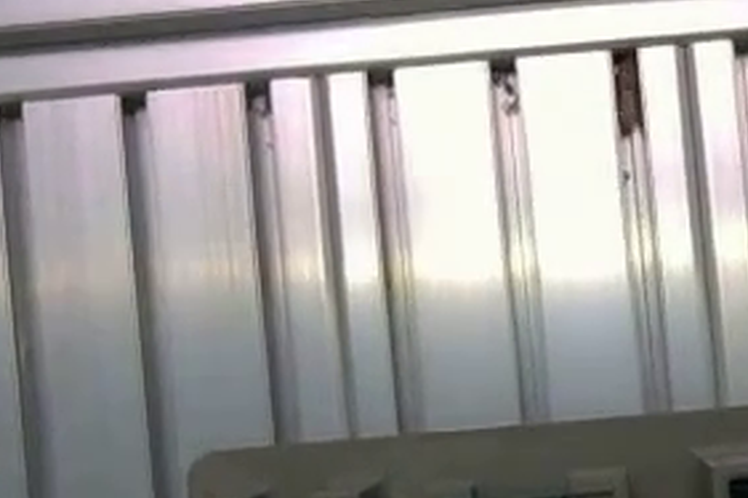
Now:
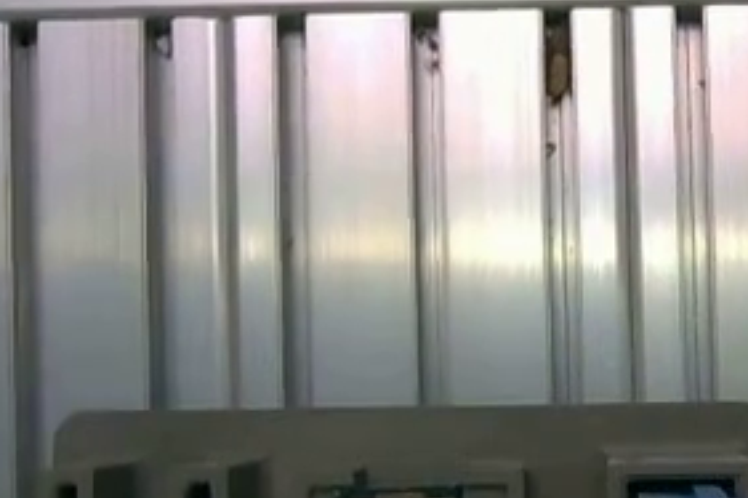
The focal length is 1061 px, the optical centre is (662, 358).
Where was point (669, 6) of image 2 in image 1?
[727, 39]
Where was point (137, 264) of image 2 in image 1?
[253, 311]
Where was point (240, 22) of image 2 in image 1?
[333, 80]
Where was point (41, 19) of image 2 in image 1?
[149, 90]
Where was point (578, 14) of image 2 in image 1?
[644, 52]
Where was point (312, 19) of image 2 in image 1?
[400, 73]
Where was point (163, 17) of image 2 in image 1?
[261, 79]
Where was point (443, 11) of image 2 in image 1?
[519, 58]
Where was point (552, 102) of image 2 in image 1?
[624, 135]
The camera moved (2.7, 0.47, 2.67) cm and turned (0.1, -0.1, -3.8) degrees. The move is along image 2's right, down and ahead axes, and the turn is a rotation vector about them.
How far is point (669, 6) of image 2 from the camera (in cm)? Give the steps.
Match in image 1: (727, 39)
Lens distortion: small
With the camera's turn undone = (727, 39) rotated by (-0.1, 0.1, 3.8) degrees = (750, 46)
Shift in x = 750 - 669 = 81 px
Pixels from centre = 750 - 662 = 88 px
Depth = (focal length * move right - pixels from centre * move ahead) / shift = (1061 * 2.7 - 88 * 2.67) / 81 = (2864.7 - 234.96) / 81 = 2629.74 / 81 = 32.5 cm
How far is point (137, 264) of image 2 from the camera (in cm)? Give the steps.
Match in image 1: (253, 311)
Lens distortion: small
With the camera's turn undone = (253, 311) rotated by (-0.1, 0.1, 3.8) degrees = (259, 286)
Shift in x = 259 - 137 = 122 px
Pixels from centre = 259 - 662 = -403 px
Depth = (focal length * move right - pixels from centre * move ahead) / shift = (1061 * 2.7 - (-403) * 2.67) / 122 = (2864.7 - (-1076.01)) / 122 = 3940.71 / 122 = 32.3 cm
